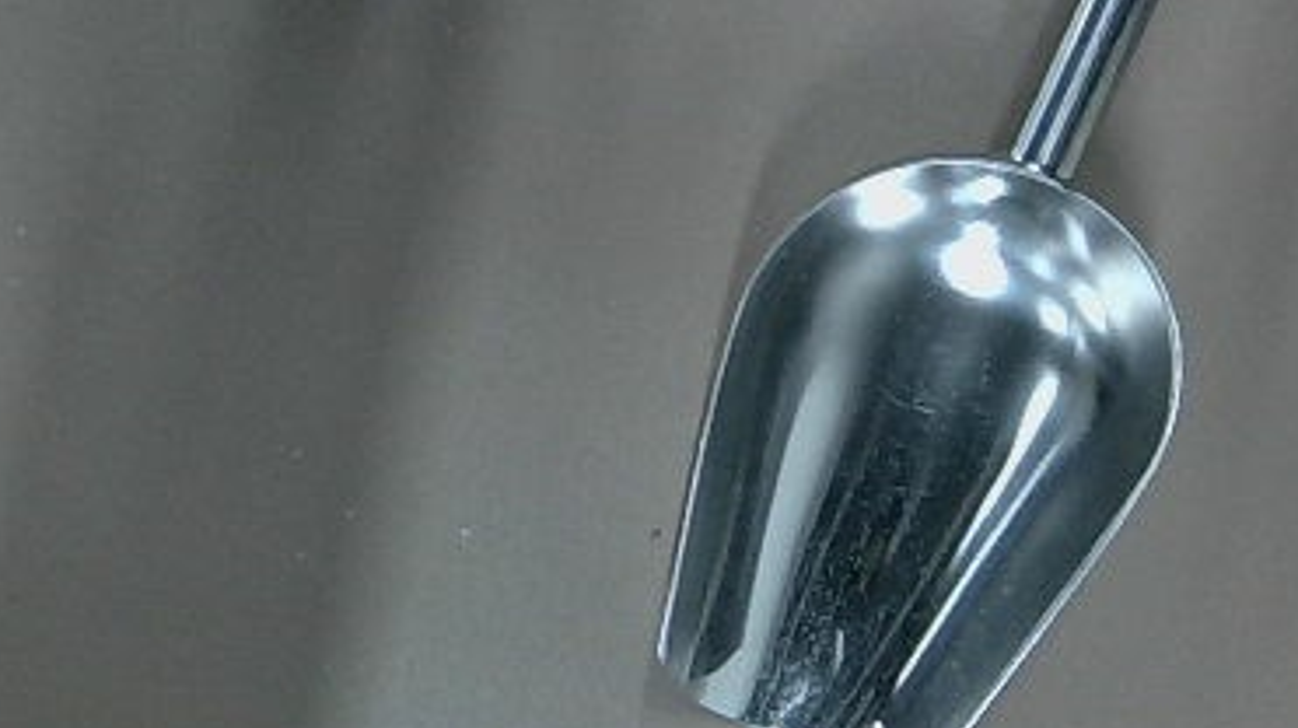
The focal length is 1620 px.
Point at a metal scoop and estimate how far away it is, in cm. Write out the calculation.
Pixel: (946, 372)
Endpoints: (878, 172), (1178, 383)
Span in pixels = √((1178 − 878)² + (383 − 172)²) = 367 px
Physical span ≈ 7.9 cm
Depth = focal length × physical span / span in pixels = 1620 × 7.9 / 367 = 34.9 cm
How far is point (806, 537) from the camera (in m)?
0.368
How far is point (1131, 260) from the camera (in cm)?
33.9
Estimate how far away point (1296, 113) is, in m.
0.393
